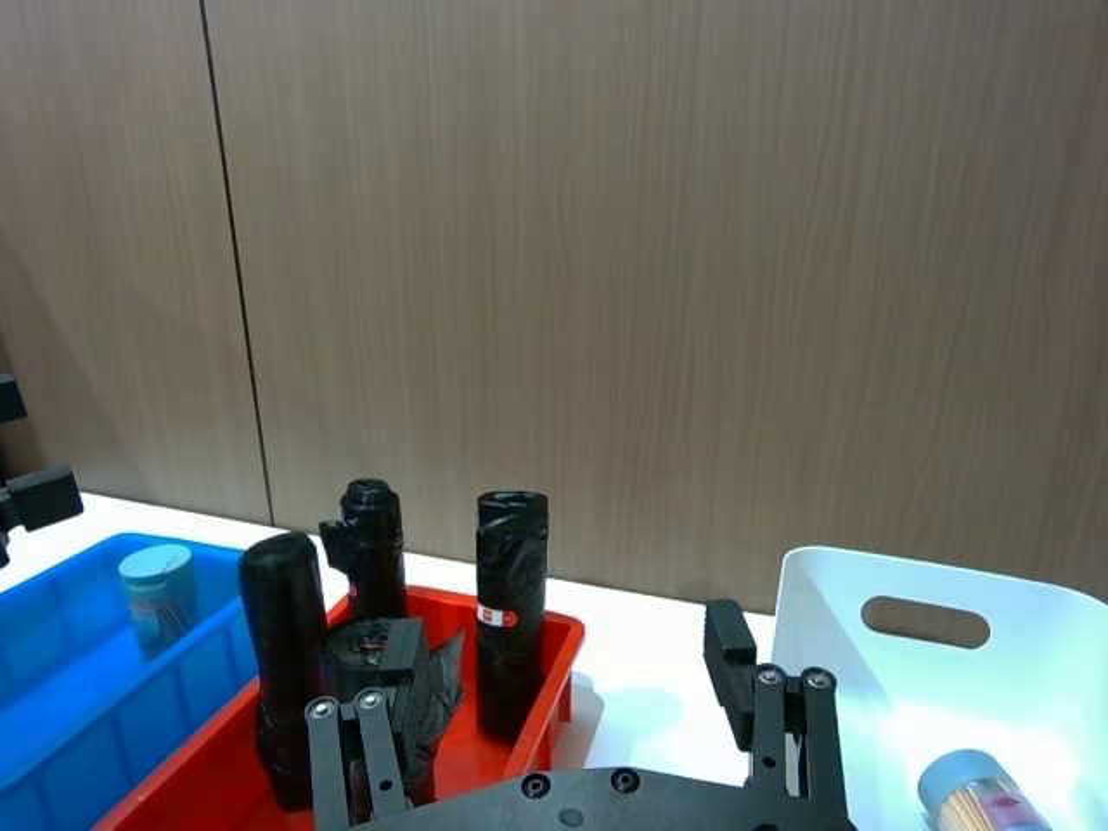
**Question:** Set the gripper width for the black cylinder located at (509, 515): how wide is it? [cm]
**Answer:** 4.1 centimeters.

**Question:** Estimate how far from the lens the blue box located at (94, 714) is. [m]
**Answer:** 0.378 meters.

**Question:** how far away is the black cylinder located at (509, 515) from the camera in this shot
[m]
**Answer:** 0.419 meters.

